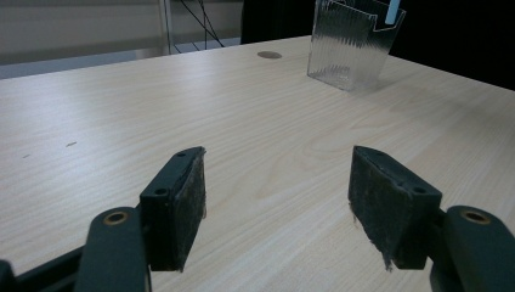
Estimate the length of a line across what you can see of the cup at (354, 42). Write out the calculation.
Real size ≈ 12.3 cm
Opposite edges: (311, 37), (390, 47)
Size in pixels = √((390 − 311)² + (47 − 37)²) = 80 px
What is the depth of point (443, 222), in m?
0.07
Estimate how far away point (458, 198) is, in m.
0.22
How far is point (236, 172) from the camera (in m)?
0.23
